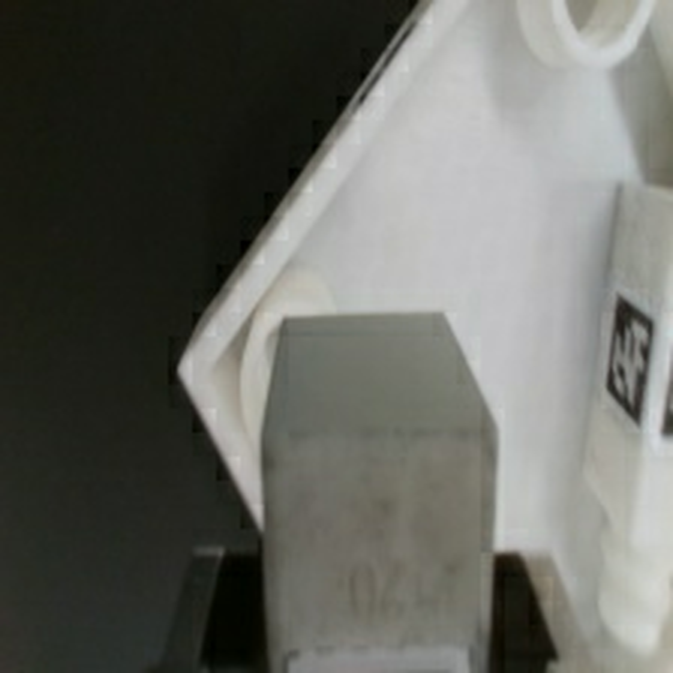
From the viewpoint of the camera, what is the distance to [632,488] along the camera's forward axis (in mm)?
158

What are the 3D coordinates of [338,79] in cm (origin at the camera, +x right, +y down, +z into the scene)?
(-0.1, -4.8, 16.1)

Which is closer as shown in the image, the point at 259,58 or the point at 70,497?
the point at 259,58

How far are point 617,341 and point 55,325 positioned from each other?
20.1 cm

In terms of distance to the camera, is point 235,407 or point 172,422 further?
point 172,422

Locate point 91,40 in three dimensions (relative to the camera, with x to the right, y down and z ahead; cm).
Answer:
(-8.2, -5.4, 15.7)

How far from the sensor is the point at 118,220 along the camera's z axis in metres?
0.167

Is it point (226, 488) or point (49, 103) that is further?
point (226, 488)

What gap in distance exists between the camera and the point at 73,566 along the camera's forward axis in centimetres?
18.7

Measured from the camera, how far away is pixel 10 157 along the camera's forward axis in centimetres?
16.2

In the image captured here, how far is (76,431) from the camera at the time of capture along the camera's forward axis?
179 mm

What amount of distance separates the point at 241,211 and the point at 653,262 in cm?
13.6

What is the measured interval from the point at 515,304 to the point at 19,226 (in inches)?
6.98

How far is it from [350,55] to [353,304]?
4.9 cm

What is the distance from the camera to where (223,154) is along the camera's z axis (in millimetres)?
164

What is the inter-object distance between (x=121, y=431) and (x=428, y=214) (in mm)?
122

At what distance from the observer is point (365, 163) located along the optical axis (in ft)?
0.543

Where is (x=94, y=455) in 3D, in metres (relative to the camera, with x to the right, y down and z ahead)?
(-0.093, 0.026, 0.180)

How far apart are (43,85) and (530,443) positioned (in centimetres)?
18.8

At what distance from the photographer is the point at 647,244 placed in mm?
155

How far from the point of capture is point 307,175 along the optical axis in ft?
0.492
